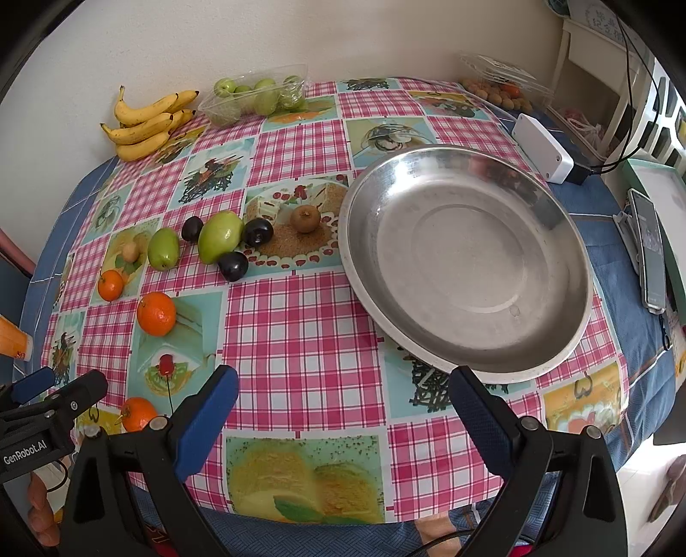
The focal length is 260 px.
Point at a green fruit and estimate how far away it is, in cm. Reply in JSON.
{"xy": [220, 235], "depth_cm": 20.4}
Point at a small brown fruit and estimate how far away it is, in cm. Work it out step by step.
Location: (305, 217)
Endpoints: (305, 205), (305, 233)
Apparent size = 233 − 205 = 28 px
True size ≈ 2.4 cm
Distance = focal length × true size / apparent size = 260 × 2.4 / 28 = 22.3 cm
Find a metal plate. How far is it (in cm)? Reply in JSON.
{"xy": [461, 254], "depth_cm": 20.8}
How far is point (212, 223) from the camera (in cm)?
20.6
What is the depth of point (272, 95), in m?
0.31
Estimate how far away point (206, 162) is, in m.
0.30
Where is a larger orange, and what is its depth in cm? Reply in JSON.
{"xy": [155, 312], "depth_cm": 18.0}
